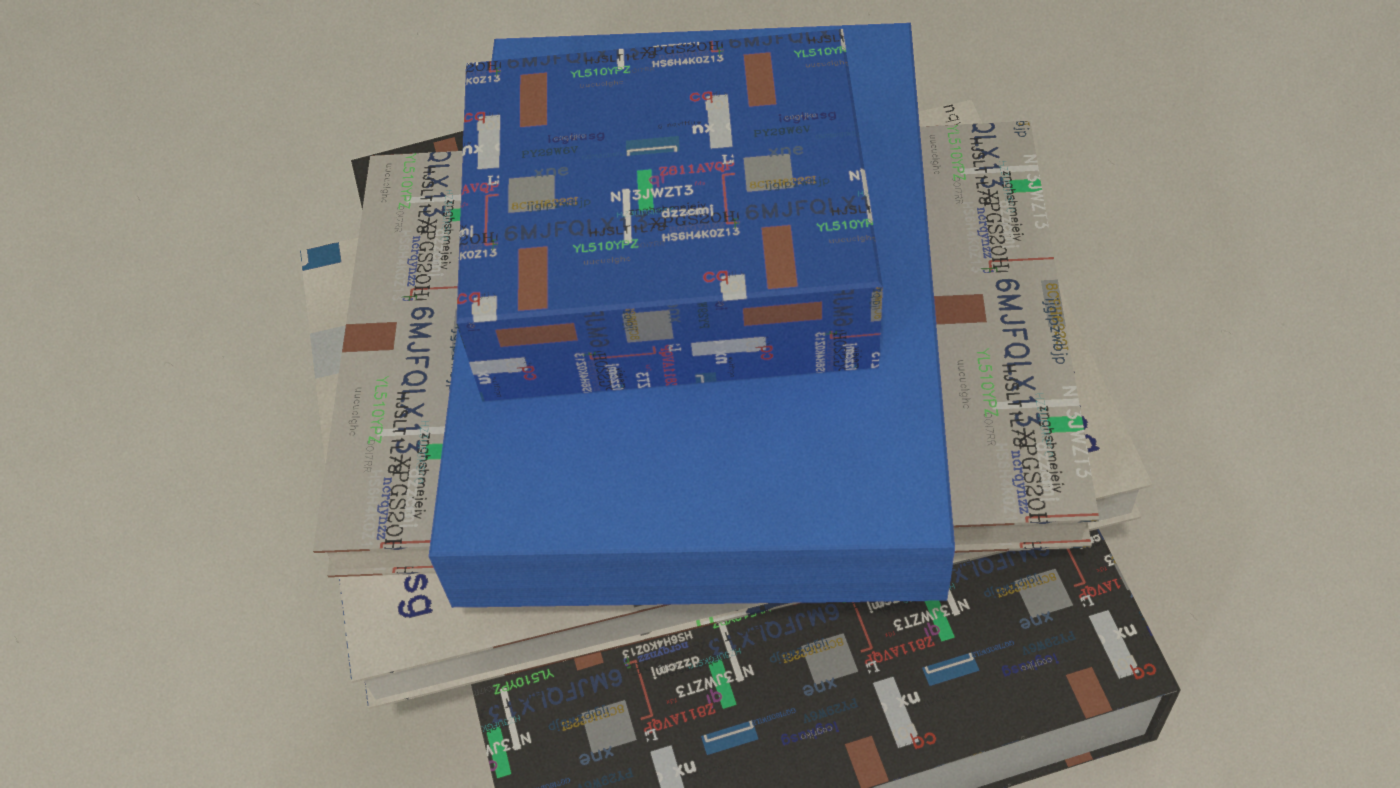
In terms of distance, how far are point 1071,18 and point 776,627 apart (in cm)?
25.7

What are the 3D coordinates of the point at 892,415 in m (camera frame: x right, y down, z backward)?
(0.041, 0.005, -0.332)

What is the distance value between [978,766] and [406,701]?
0.474 ft

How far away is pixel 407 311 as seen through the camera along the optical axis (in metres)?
0.389

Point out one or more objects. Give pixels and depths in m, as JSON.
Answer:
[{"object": "box", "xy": [665, 218], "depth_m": 0.326}]

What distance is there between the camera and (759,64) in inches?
13.77

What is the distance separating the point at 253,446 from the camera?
1.454ft

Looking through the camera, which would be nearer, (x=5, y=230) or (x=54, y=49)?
(x=5, y=230)

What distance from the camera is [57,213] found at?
19.61 inches

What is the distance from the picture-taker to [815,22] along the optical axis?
0.523 m

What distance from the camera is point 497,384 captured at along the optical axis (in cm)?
33.5

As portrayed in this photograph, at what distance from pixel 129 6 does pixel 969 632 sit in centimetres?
37.8

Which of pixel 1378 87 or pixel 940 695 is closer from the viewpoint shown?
pixel 940 695

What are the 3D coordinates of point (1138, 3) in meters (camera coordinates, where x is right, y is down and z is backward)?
(0.146, -0.130, -0.518)

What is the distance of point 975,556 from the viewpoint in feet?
1.220

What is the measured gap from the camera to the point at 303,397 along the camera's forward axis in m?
0.451

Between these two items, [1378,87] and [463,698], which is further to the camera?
[1378,87]

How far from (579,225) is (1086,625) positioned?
0.150 meters
